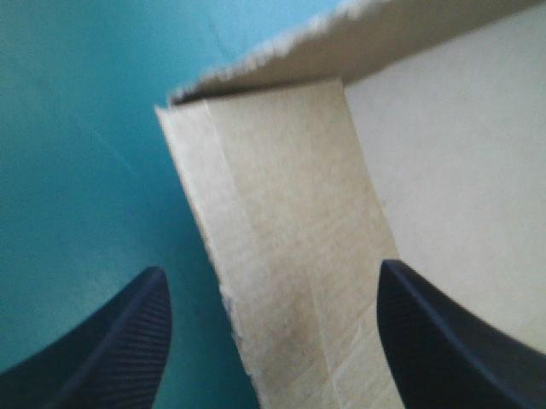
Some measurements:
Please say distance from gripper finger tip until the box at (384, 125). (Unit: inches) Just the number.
5.9
